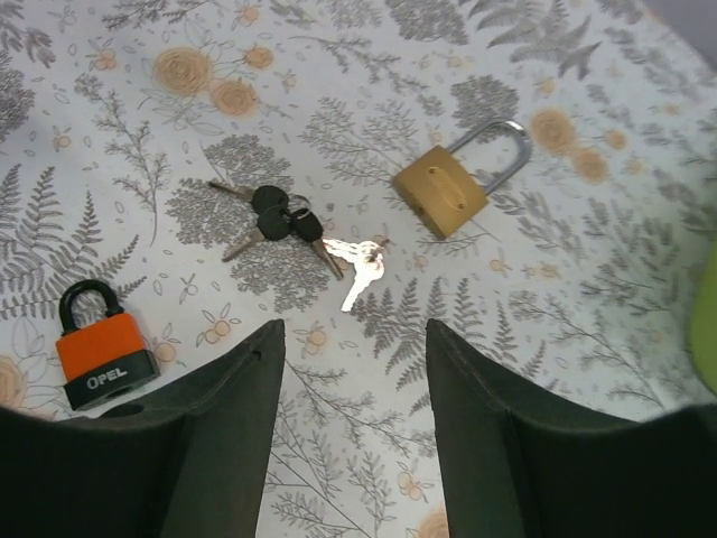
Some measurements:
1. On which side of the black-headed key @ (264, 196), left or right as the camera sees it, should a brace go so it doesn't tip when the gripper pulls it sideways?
right
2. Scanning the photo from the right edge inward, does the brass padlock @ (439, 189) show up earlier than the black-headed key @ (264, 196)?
yes
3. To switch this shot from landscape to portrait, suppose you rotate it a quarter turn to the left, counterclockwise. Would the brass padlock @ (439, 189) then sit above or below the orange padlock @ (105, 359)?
above
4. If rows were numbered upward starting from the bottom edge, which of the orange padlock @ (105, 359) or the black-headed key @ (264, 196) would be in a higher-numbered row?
the black-headed key
